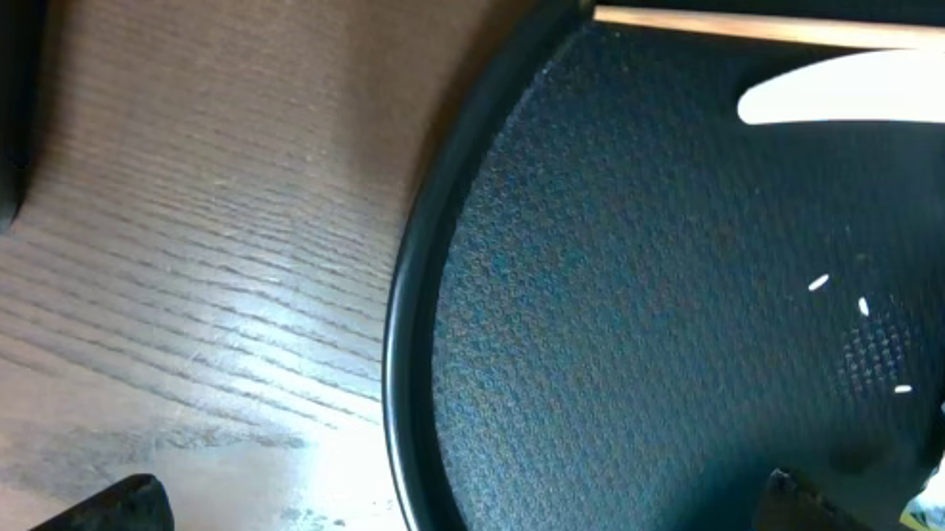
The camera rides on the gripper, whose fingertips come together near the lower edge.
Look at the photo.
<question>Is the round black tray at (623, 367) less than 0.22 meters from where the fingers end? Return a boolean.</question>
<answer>true</answer>
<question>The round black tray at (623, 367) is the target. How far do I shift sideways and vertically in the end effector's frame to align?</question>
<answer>right 0.058 meters, then down 0.054 meters</answer>
